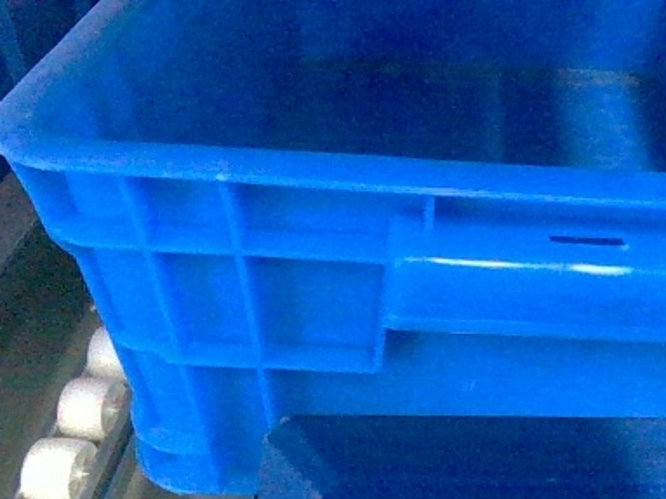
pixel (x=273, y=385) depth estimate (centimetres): 23.7
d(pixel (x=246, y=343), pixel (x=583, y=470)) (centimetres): 17.4
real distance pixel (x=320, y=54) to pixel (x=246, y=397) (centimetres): 40.6
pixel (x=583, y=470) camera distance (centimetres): 6.0
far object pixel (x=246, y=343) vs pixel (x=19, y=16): pixel (x=19, y=16)
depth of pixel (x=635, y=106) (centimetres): 52.9
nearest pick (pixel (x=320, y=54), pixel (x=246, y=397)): pixel (x=246, y=397)
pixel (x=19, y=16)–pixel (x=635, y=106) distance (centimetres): 43.4
